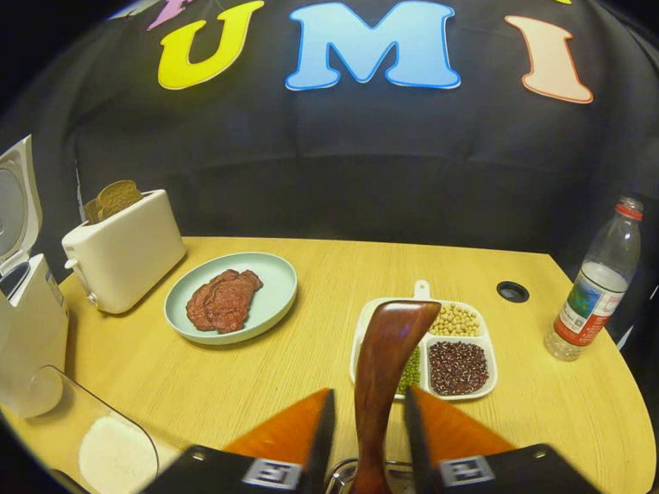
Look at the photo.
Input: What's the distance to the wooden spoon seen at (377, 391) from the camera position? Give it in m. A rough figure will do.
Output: It's 0.10 m away.
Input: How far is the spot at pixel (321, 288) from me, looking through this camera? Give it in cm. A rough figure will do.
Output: Close to 42 cm.
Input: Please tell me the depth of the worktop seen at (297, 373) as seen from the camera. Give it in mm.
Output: Depth: 275 mm.
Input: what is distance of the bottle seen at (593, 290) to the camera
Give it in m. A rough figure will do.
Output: I'd estimate 0.18 m.
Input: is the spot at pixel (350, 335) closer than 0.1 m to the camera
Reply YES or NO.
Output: NO.
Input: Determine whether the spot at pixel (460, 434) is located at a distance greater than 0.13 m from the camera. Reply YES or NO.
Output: NO.
